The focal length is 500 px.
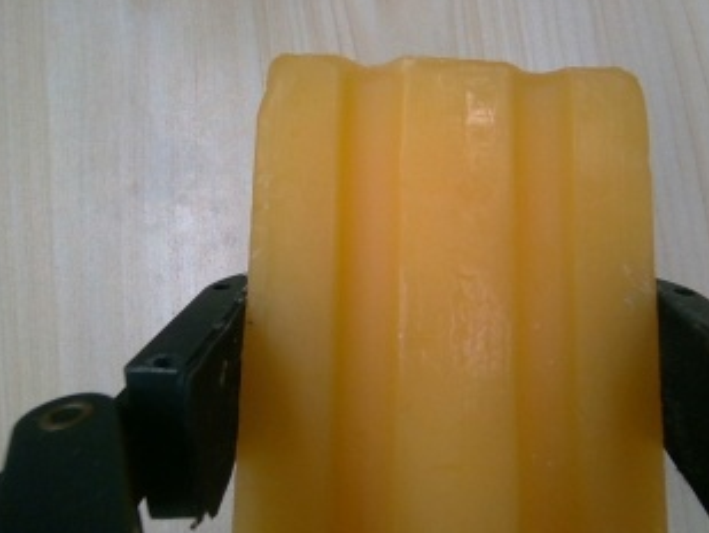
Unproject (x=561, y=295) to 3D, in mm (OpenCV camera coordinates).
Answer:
(33, 5, 78)

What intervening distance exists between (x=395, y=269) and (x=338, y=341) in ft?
0.05

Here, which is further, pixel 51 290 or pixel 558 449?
pixel 51 290

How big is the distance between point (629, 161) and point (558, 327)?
3.1 centimetres

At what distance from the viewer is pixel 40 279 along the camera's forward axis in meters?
0.19

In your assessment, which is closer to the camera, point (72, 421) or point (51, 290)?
point (72, 421)

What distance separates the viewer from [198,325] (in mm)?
79

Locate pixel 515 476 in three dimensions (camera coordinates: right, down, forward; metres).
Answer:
(0.025, 0.032, 0.075)

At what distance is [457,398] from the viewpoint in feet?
0.25

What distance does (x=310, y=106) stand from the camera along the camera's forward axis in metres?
0.09

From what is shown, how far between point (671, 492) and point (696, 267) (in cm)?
8.0

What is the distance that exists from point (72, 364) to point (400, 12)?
177 millimetres

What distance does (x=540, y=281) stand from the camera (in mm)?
79

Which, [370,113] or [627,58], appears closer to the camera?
[370,113]

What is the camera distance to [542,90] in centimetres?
8.4

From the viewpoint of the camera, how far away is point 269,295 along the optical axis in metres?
0.08

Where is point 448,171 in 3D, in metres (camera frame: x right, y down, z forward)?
(0.016, -0.016, 0.081)

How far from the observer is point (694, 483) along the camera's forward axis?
0.07 meters

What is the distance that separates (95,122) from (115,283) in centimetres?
6.2

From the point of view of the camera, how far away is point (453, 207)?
0.263 feet

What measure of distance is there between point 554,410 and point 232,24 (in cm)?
18.4
